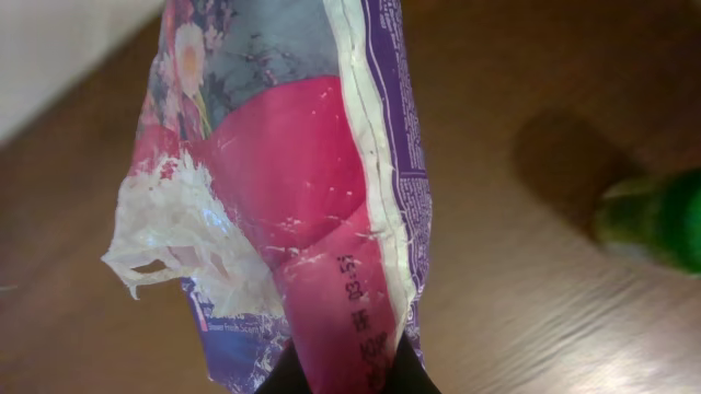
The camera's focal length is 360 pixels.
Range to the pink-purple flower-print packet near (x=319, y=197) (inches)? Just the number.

2.6

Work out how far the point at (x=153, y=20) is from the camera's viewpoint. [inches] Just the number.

11.8

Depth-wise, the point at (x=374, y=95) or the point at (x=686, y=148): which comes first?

point at (x=374, y=95)

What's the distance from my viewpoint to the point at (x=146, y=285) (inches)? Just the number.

11.3

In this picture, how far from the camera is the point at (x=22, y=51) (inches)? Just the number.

10.0

